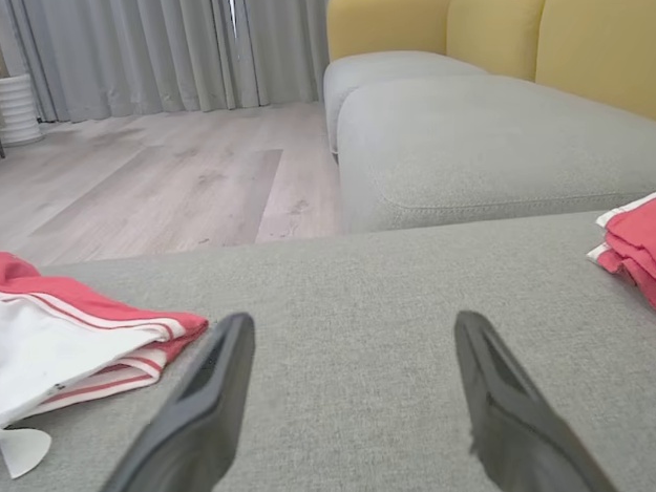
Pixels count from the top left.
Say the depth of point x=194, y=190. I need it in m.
About 1.922 meters
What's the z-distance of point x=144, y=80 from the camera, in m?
About 3.617 meters
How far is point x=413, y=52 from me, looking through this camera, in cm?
About 246.6 centimeters
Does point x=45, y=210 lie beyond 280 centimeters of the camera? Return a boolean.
False
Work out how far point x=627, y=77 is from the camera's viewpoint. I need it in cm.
About 107.7 centimeters
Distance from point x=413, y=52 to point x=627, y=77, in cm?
About 151.0 centimeters
